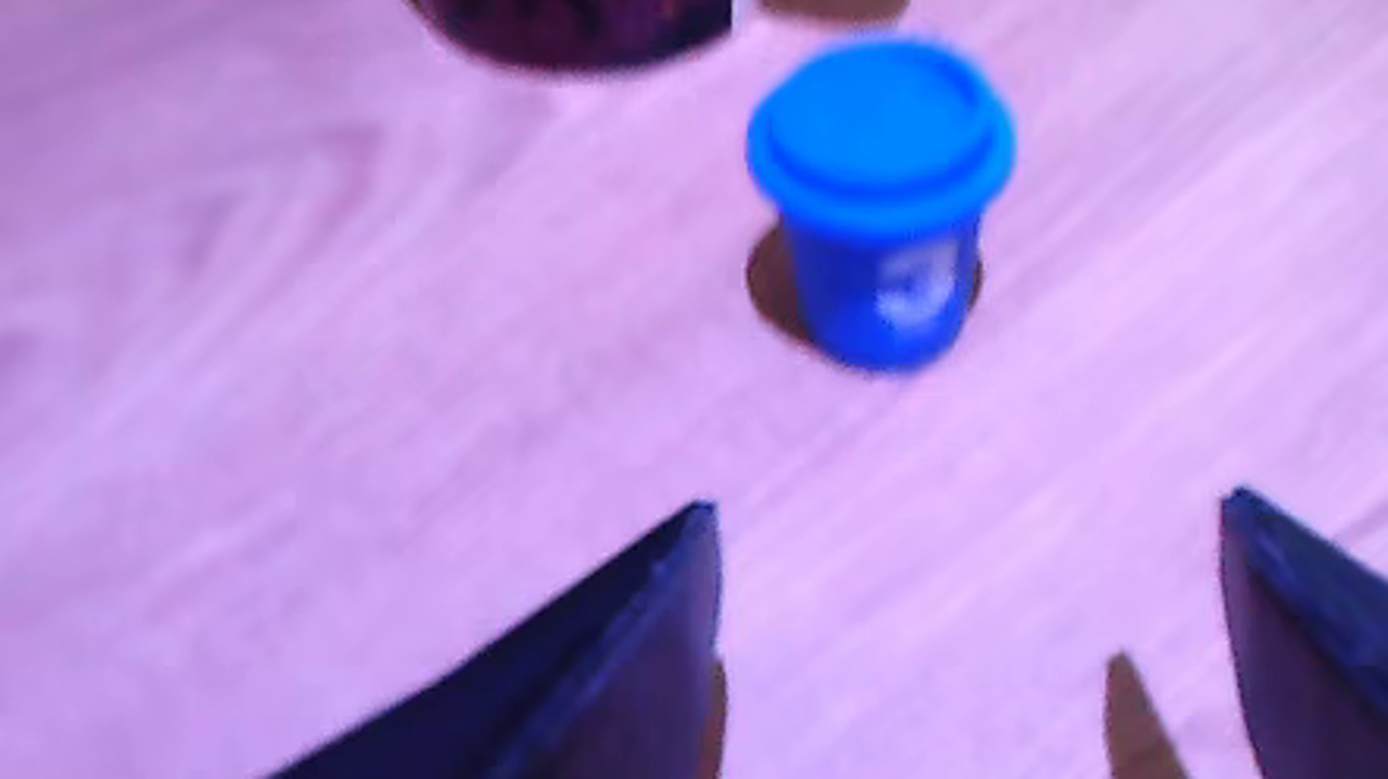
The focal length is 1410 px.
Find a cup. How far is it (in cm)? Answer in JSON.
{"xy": [880, 149], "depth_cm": 18.7}
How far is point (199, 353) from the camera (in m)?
0.214
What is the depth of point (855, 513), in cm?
19.3
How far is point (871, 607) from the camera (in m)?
0.183
